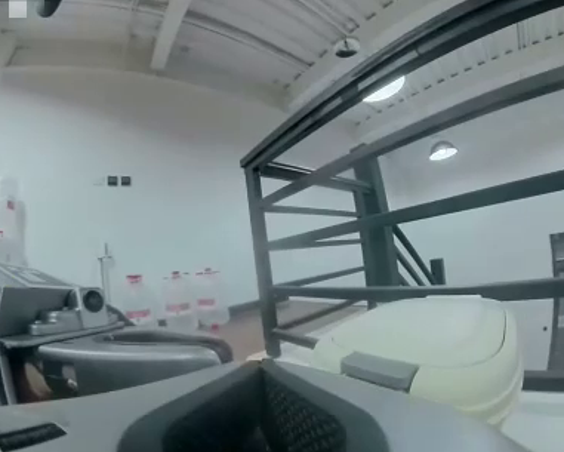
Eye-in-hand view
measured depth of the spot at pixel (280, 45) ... 284 centimeters
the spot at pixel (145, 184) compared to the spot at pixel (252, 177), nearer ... The spot at pixel (252, 177)
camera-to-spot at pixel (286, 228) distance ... 320 centimeters
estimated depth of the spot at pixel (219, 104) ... 299 centimeters
